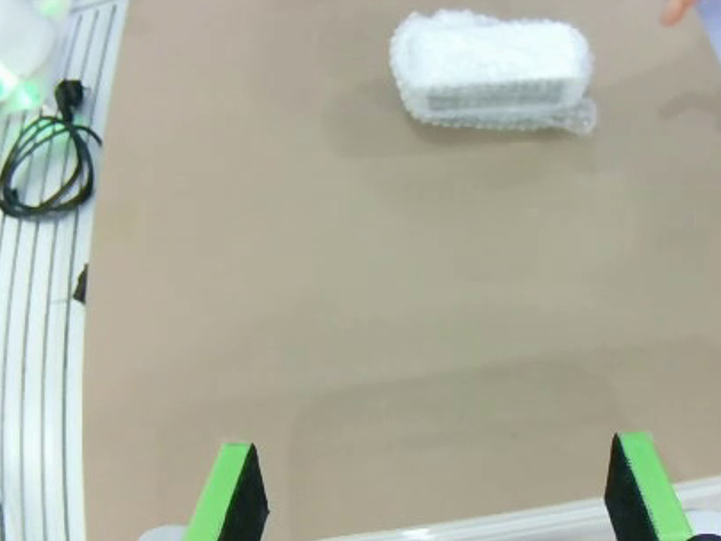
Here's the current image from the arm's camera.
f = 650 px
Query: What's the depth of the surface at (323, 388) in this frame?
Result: 47.5 centimeters.
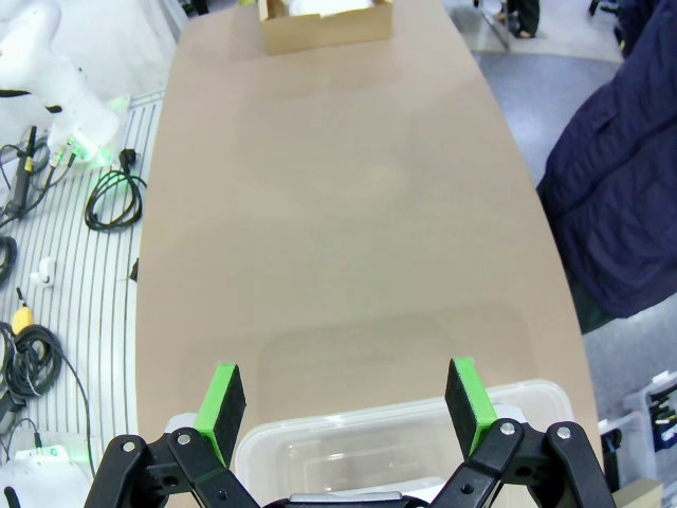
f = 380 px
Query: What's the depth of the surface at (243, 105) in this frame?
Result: 62.0 centimeters.
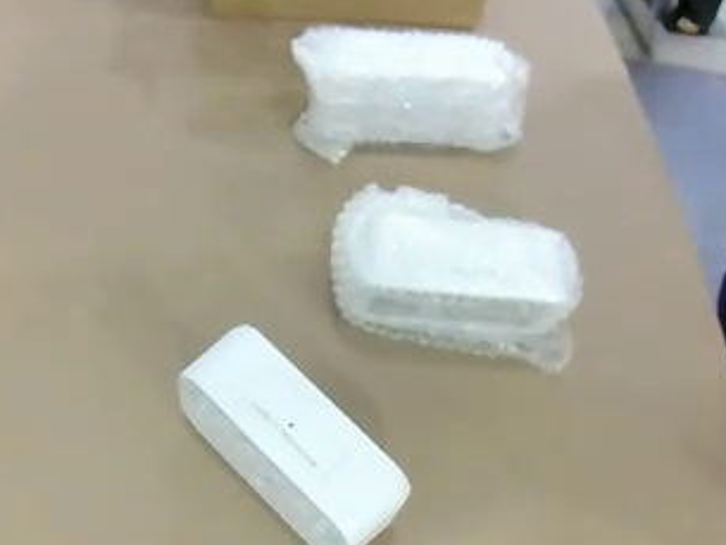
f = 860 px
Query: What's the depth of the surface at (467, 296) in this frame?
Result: 51.8 centimeters.
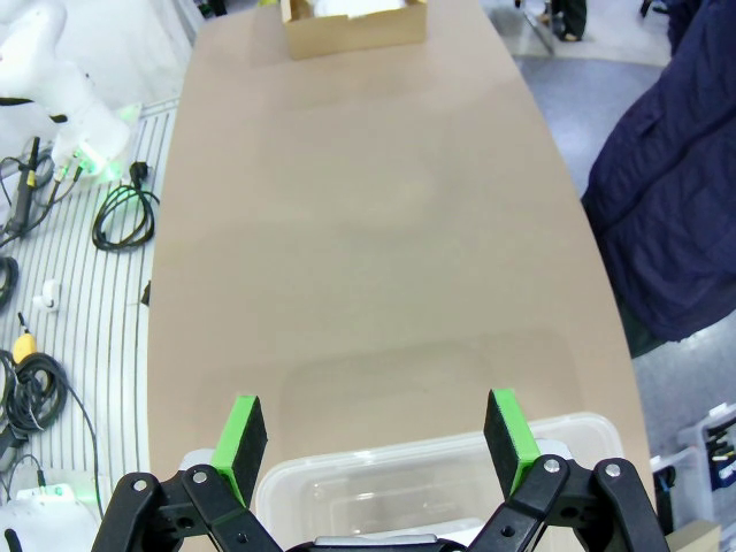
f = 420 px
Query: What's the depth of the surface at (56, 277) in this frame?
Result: 69.6 centimeters.
